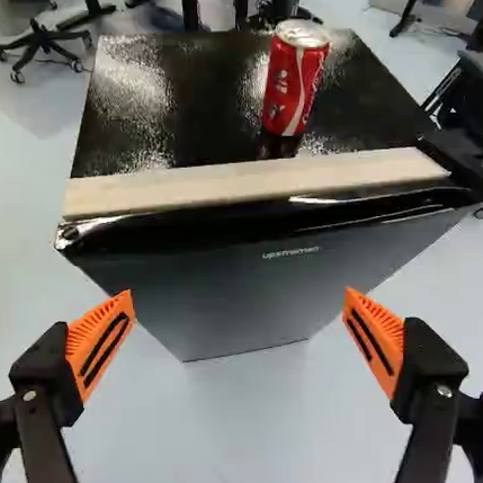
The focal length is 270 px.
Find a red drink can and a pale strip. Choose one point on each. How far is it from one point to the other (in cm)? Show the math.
Red drink can: at (296, 79), depth: about 27.2 cm
Pale strip: at (251, 186), depth: about 28.9 cm
Difference across the image: about 11.5 cm
Depth difference = 28.9 - 27.2 = 1.7 cm
Straight-line distance = sqrt(difference across the image^2 + depth difference^2) = sqrt(11.5^2 + 1.7^2) = 11.6 cm
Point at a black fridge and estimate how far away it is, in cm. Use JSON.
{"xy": [227, 283], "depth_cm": 37.0}
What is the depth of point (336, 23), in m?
2.47
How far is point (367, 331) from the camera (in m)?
0.15
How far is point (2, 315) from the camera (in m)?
0.97
